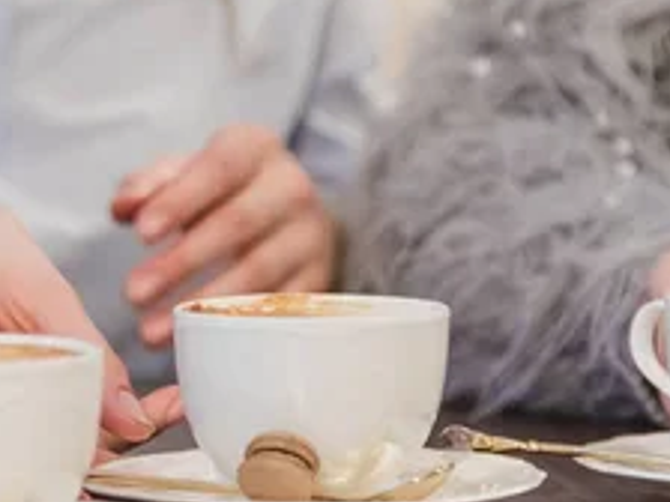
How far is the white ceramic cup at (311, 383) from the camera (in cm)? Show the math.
Endpoints: (176, 377), (446, 377)
Real span ≈ 8.9 cm
Span in the image = 446 − 176 = 270 px
Focal length ≈ 3910 px
Depth = focal length × real span / span in the image = 3910 × 8.9 / 270 = 128.9 cm
